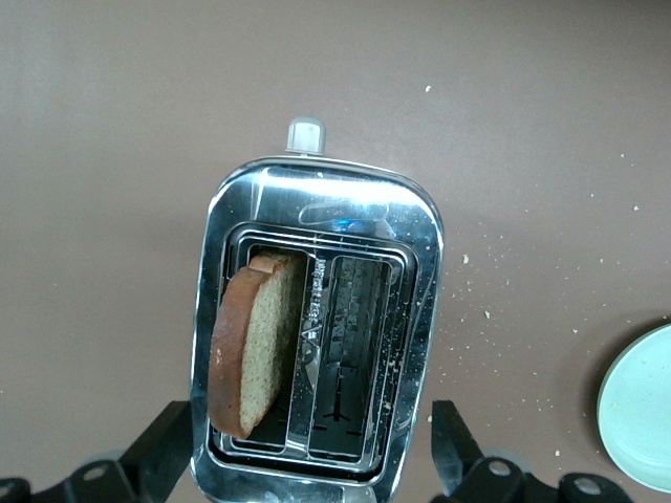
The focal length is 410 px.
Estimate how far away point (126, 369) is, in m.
0.458
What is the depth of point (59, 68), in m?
0.407
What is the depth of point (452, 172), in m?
0.416
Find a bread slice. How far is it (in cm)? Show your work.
Location: (257, 324)
Edge pixels: (236, 438), (270, 252)
Apparent span = √((270 − 236)² + (438 − 252)²) = 189 px
True span ≈ 10.9 cm
Depth = focal length × true span ÷ apparent span = 410 × 10.9 ÷ 189 = 23.6 cm
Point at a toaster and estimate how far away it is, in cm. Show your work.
Location: (331, 440)
Edge pixels: (196, 302), (432, 327)
Apparent span = √((432 − 196)² + (327 − 302)²) = 237 px
True span ≈ 14.9 cm
Depth = focal length × true span ÷ apparent span = 410 × 14.9 ÷ 237 = 25.8 cm
